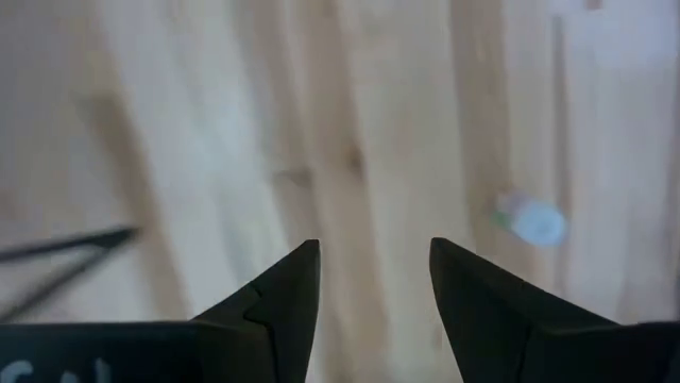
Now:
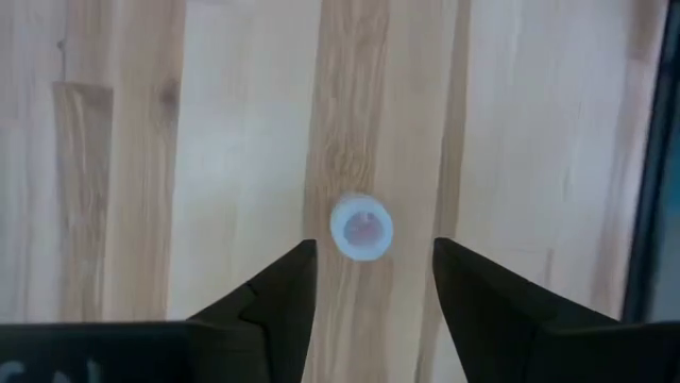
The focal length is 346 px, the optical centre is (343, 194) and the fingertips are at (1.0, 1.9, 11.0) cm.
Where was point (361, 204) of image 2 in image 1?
[537, 211]
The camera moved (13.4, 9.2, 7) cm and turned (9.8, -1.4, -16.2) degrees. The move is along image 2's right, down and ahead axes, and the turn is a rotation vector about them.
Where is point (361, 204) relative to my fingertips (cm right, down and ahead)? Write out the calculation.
Match in image 1: (537, 211)
Lens distortion: small
With the camera's turn undone = (537, 211) rotated by (-9.8, 1.4, 16.2) degrees = (534, 330)
Parallax in x = 534 − 361 = 173 px
Pixels from centre = 534 − 343 = 191 px
Depth = (focal length × move right − pixels from centre × move ahead) ÷ parallax = (346 × 13.4 − 191 × 7) ÷ 173 = (4636.4 − 1337) ÷ 173 = 3299.4 ÷ 173 = 19.1 cm
Right of the camera = (x − centre x) × depth ÷ focal length = (361 − 343) × 19.1 ÷ 346 = 1.0 cm
Down from the camera = (y − centre y) × depth ÷ focal length = (204 − 194) × 19.1 ÷ 346 = 0.6 cm
From the fingertips = (right, down, depth) − fingertips = (1.0, 0.6, 19.1) − (1.0, 1.9, 11.0) = (0.0, -1.3, 8.1) cm
Between the fingers? no
